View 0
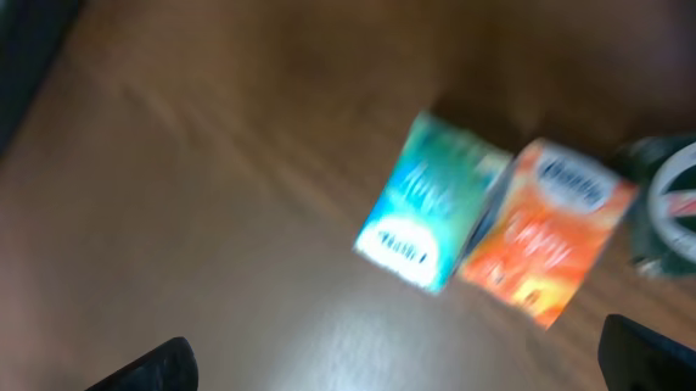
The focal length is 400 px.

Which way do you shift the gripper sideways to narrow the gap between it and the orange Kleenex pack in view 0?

right

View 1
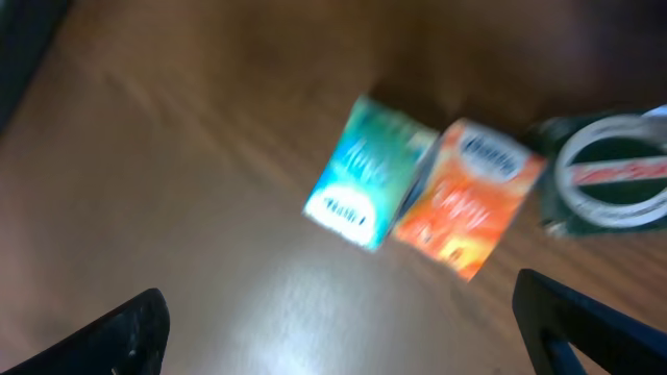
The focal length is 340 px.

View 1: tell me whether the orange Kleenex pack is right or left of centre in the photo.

right

